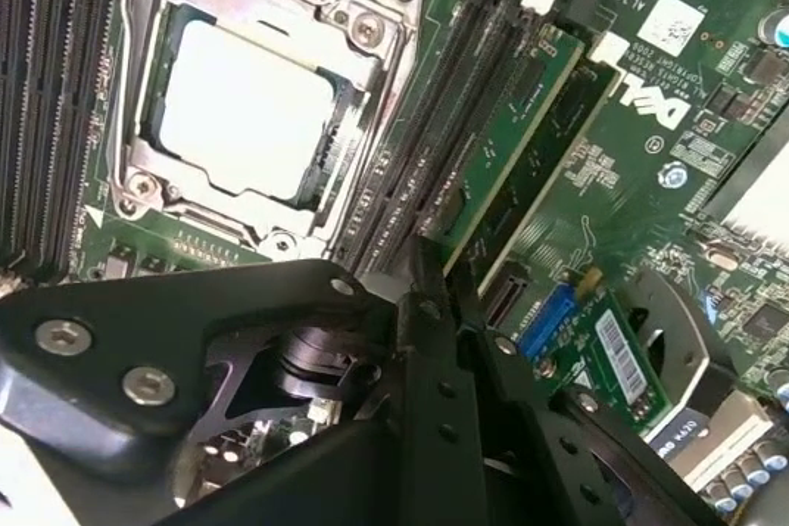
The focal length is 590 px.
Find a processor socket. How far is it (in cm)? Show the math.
Pixel: (271, 71)
Endpoints: (122, 89), (388, 119)
Span in pixels = sqrt((388 - 122)^2 + (119 - 89)^2) = 268 px
Physical span: about 7.7 cm
Distance = focal length * physical span / span in pixels = 590 * 7.7 / 268 = 17.0 cm
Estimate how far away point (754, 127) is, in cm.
16.4
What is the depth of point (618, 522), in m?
0.083
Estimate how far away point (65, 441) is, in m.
0.069
